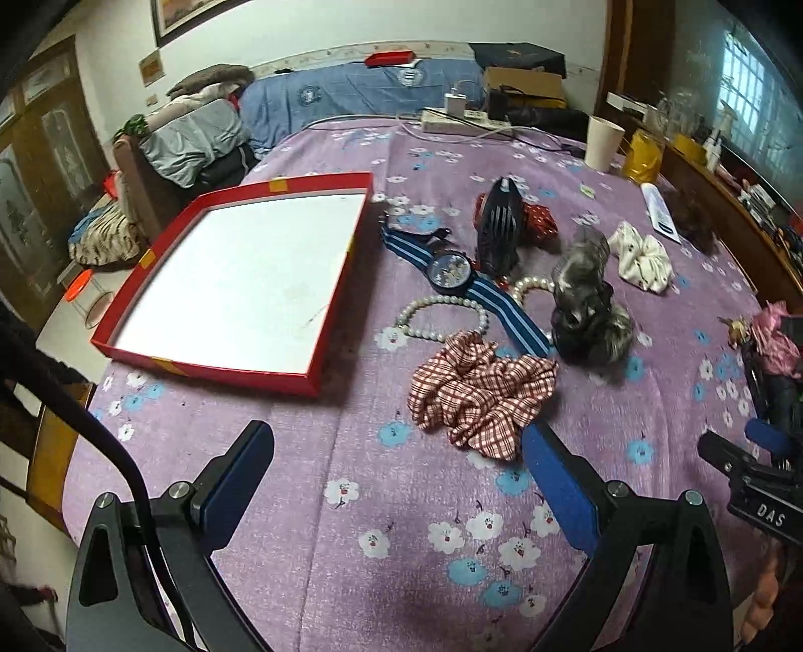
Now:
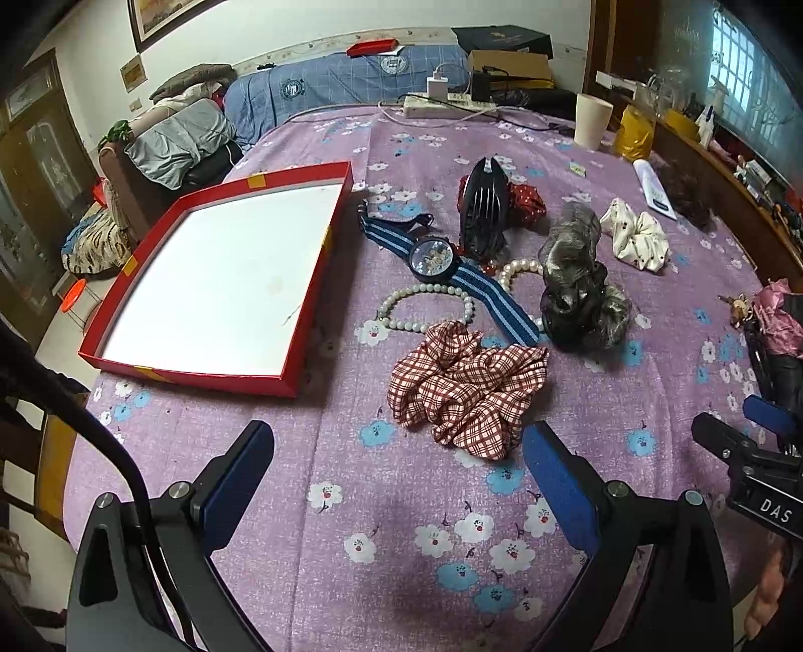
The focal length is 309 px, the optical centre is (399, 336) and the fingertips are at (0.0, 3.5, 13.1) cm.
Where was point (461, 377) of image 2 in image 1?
[477, 383]
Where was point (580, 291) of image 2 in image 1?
[589, 308]
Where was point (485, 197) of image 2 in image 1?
[501, 215]
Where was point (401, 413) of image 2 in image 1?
[420, 414]
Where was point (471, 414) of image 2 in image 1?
[487, 417]
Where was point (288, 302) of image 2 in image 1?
[310, 305]
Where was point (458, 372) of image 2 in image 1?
[474, 378]
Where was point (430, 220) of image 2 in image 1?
[447, 235]
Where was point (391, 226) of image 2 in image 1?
[411, 239]
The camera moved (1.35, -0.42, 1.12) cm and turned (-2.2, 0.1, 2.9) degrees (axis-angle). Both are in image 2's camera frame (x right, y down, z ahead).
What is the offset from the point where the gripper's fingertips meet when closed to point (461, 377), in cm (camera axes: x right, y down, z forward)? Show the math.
Match in image 1: (477, 383)
Lens distortion: too large to triangulate
Depth by eye ≈ 17.7 cm
Right of the camera = (x - centre x) * depth / focal length = (461 - 399) * 17.7 / 309 = 3.6 cm
Down from the camera = (y - centre y) * depth / focal length = (377 - 336) * 17.7 / 309 = 2.3 cm
Offset = (right, down, depth) - fingertips = (3.6, 2.3, 17.7) - (0.0, 3.5, 13.1) = (3.6, -1.2, 4.6) cm
If I closed now, would that point be between the fingertips? no
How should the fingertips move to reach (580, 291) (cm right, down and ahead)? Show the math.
Match in image 1: (589, 308)
Lens distortion: too large to triangulate
Depth by eye ≈ 16.8 cm
Right of the camera ≈ 11.3 cm
Down from the camera ≈ -2.8 cm
Offset = (right, down, depth) - fingertips = (11.3, -2.8, 16.8) - (0.0, 3.5, 13.1) = (11.3, -6.3, 3.7) cm
If I closed now, would that point be between the fingertips? no
